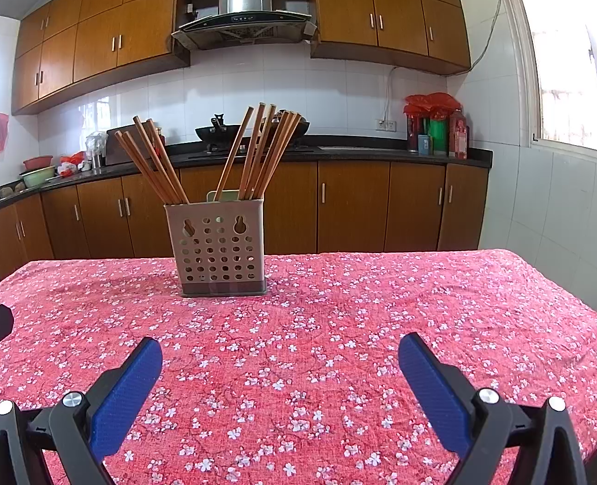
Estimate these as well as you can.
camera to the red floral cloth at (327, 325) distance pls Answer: Close to 13.5in.
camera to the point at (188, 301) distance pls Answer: Close to 15.3in.
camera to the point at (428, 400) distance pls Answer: Close to 3.1in.
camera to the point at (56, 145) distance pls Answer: Close to 70.0in.
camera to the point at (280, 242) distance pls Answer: Close to 64.9in.
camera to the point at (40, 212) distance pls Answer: Close to 54.7in.
